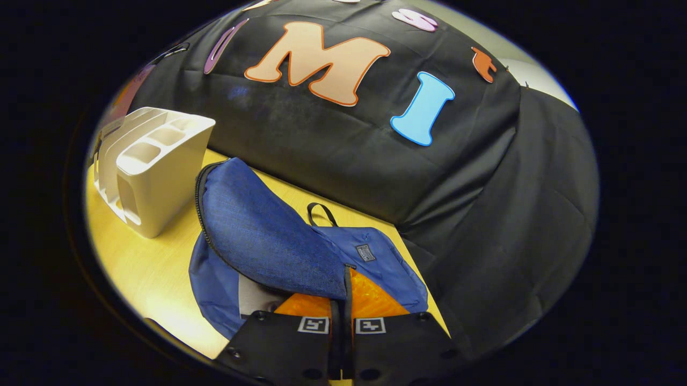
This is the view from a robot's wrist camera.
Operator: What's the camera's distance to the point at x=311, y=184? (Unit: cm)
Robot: 57.8
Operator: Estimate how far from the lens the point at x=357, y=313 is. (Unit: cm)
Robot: 7.5
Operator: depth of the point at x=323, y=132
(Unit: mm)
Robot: 481
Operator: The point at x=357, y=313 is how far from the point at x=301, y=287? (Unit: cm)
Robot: 3.8
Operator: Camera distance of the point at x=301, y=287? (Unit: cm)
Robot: 8.8
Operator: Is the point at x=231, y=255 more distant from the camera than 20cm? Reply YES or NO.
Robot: NO.
